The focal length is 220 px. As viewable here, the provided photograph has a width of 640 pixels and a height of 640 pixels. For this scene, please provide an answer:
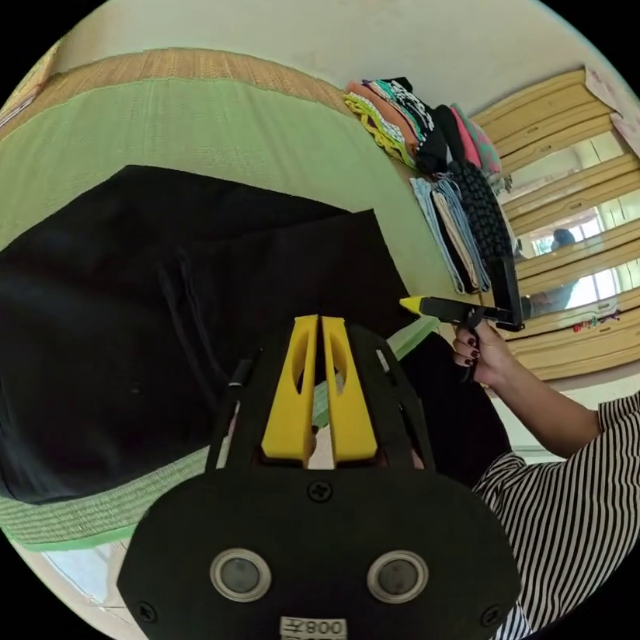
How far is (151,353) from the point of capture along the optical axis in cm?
18.1

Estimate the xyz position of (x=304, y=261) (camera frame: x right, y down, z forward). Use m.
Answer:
(-0.023, -0.085, 0.310)

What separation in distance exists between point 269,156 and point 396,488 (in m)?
0.491

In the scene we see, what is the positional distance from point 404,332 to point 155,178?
0.479 metres

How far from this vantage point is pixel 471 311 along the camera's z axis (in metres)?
0.254

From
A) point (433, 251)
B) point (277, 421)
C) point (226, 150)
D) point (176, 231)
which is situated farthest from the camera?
point (433, 251)

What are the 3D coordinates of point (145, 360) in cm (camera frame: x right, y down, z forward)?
(-17.4, 3.8, 17.5)

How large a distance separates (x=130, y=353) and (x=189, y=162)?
30.0 centimetres

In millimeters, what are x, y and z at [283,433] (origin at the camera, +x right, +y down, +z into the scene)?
(-12, 37, 65)

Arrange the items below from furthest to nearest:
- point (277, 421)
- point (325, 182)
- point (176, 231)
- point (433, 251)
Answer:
point (433, 251)
point (325, 182)
point (176, 231)
point (277, 421)

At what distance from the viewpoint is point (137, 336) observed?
0.174 meters

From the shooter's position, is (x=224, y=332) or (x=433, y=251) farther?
(x=433, y=251)

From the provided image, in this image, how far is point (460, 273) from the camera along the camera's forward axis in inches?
25.72

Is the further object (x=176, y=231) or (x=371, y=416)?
(x=176, y=231)

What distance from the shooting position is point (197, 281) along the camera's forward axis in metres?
0.222

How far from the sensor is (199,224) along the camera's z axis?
233 mm

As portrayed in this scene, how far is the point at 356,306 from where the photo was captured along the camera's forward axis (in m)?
0.339

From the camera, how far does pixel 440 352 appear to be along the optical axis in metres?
0.441

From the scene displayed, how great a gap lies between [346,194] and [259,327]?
1.242 ft

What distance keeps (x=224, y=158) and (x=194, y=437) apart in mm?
416

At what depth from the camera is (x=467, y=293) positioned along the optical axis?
668 millimetres

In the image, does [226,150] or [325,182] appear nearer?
[226,150]

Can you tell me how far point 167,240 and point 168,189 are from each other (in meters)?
0.070
